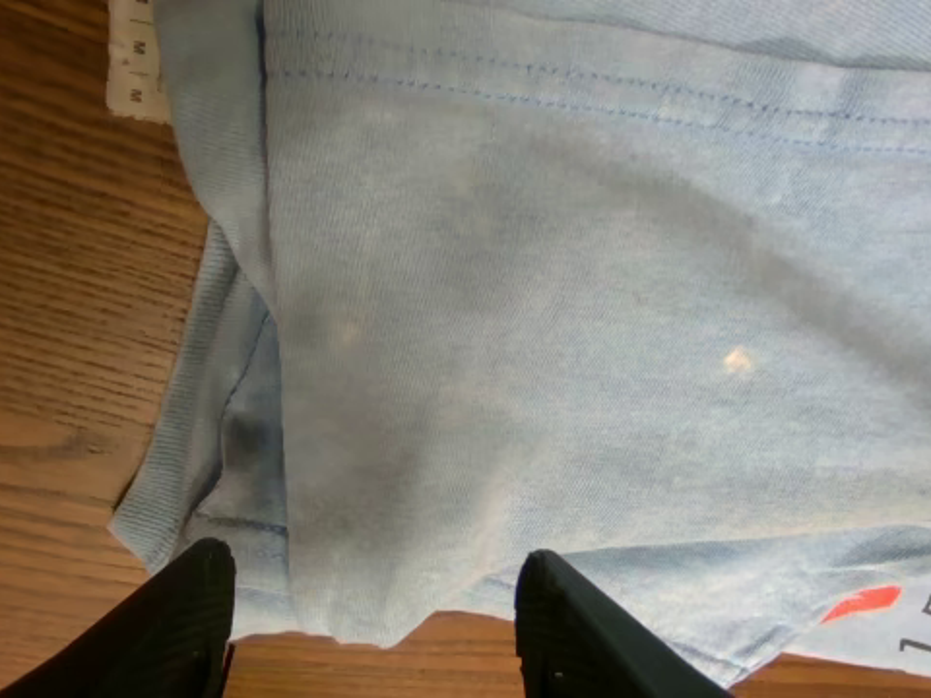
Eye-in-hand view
The cloth at 569,336 on the left side of the tool? Return a boolean. False
How far off is the cloth at 569,336 from whoever took this picture? In m, please. Maybe 0.149 metres.
in gripper frame, up/down to the cloth at 569,336? In m, please. Approximately 0.010 metres up.
